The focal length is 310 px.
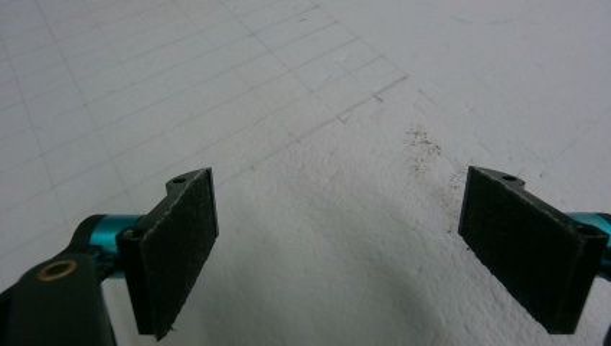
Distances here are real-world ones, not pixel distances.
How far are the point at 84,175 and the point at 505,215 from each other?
154mm

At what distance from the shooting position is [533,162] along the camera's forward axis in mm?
137

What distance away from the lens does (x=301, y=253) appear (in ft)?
0.378

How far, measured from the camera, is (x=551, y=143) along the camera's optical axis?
142mm

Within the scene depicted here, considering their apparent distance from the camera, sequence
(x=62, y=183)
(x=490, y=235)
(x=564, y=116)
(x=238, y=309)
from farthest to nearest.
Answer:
1. (x=564, y=116)
2. (x=62, y=183)
3. (x=238, y=309)
4. (x=490, y=235)

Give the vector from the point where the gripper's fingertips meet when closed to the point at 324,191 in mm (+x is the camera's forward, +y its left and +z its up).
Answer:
(17, 1, -1)

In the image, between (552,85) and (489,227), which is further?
(552,85)

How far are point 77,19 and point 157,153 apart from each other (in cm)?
12.3

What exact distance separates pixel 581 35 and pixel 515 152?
108 mm

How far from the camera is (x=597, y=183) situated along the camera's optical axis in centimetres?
13.1

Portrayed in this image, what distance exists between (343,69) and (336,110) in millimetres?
29

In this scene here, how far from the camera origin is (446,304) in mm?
106

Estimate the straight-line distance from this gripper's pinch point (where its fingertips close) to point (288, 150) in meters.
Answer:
0.035

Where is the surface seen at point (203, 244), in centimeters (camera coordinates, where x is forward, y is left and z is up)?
(8.8, 2.9, -2.0)

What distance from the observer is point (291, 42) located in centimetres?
17.8

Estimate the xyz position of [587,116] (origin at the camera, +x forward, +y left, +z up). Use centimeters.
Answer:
(15.1, -13.7, 2.7)

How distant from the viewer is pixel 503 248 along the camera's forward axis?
0.080 m

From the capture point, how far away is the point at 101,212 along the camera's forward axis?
0.404 feet

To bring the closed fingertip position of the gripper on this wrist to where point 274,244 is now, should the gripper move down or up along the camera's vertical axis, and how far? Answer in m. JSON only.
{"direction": "down", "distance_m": 0.020}

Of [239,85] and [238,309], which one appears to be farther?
[239,85]

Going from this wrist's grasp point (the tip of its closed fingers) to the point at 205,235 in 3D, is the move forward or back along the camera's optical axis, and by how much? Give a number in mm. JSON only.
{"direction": "back", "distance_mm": 23}

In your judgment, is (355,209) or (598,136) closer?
(355,209)

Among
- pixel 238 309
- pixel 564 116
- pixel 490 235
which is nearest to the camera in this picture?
pixel 490 235

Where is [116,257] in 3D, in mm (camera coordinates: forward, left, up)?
(67, 41, -18)

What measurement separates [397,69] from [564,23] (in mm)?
116

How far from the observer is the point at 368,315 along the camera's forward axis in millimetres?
105
